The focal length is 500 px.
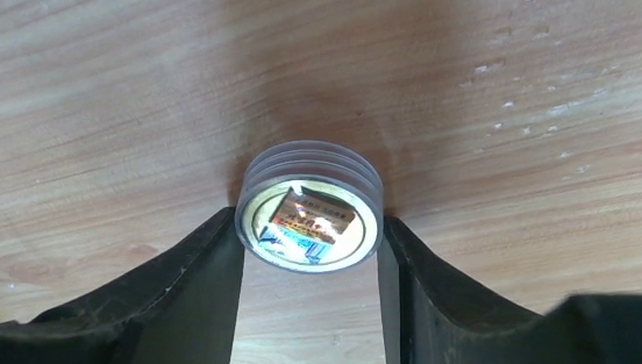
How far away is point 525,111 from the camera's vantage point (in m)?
0.119

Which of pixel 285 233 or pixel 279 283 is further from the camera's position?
pixel 279 283

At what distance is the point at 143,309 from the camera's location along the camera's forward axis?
0.078m

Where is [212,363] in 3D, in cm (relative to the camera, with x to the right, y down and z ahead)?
(-2.5, 4.1, 11.5)

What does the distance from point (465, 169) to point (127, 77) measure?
0.295ft

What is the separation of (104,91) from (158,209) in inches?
1.72

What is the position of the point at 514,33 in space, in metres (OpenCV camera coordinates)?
(0.042, -0.032, 0.105)

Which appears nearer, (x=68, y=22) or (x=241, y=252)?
(x=68, y=22)

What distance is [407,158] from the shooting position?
0.435ft

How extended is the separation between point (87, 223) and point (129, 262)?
21 mm

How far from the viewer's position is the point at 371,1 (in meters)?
0.103

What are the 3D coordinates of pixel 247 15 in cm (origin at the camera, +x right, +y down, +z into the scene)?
(-1.6, -3.6, 10.7)

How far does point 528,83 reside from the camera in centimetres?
11.4

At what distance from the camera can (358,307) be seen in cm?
18.4

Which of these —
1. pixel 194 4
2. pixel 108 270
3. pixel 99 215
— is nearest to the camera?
pixel 194 4

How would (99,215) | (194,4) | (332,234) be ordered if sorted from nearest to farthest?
1. (194,4)
2. (332,234)
3. (99,215)

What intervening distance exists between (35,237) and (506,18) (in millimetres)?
159

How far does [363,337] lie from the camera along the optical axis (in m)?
0.199

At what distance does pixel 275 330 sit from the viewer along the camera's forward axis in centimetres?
20.0

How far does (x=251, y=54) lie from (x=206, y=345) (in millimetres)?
65

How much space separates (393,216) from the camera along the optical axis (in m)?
0.148

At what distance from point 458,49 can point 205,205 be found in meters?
0.086

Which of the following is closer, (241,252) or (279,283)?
(241,252)
